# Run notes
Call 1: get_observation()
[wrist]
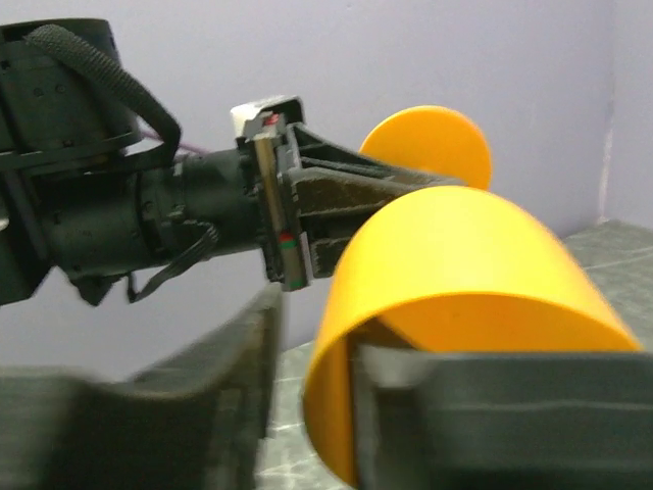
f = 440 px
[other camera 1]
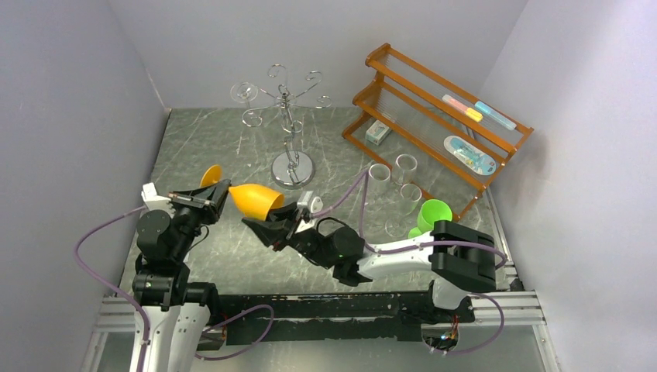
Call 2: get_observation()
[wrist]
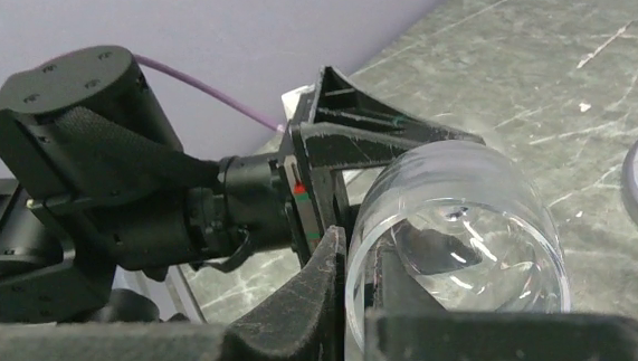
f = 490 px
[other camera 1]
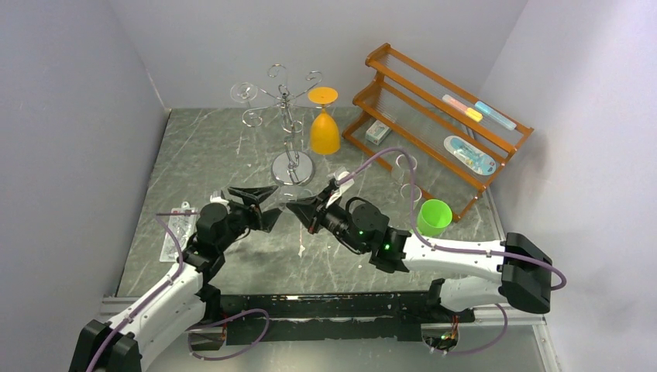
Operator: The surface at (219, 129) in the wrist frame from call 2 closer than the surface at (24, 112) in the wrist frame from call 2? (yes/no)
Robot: no
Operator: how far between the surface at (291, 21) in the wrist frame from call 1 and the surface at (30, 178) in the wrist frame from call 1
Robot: roughly 39.8 cm
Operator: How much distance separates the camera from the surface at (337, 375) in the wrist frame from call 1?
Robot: roughly 10.5 cm
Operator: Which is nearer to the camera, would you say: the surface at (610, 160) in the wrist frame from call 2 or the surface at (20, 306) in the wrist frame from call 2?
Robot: the surface at (20, 306) in the wrist frame from call 2
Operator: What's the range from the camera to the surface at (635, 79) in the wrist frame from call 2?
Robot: roughly 45.6 cm
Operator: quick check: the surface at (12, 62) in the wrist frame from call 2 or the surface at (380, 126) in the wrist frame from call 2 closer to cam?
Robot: the surface at (380, 126) in the wrist frame from call 2
